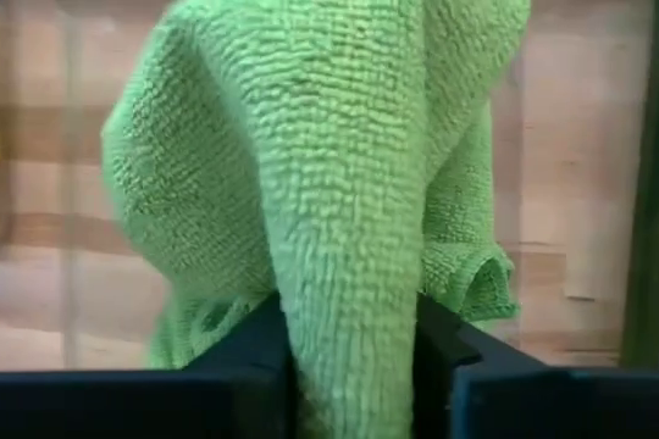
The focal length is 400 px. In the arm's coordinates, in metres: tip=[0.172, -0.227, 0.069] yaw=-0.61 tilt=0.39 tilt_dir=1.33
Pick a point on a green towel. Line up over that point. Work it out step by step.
Green towel: at (324, 159)
Where the gripper would land: (344, 289)
Offset right in the picture ≈ -0.001 m
Offset up in the picture ≈ 0.029 m
Picture right, in the arm's axes = (cos(yaw), sin(yaw)) = (cos(-0.61), sin(-0.61)) = (0.820, -0.573)
Picture up, in the arm's axes = (-sin(yaw), cos(yaw)) = (0.573, 0.820)
Move = offset right × picture right + offset up × picture up = -0.001 × (0.820, -0.573) + 0.029 × (0.573, 0.820) = (0.016, 0.024) m
Goal = tip + move = (0.172, -0.227) + (0.016, 0.024) = (0.188, -0.203) m
Length of the move = √(0.016² + 0.024²) = 0.029 m
Lined up before moving (within 0.02 m)? 0.029 ≥ 0.02, so no
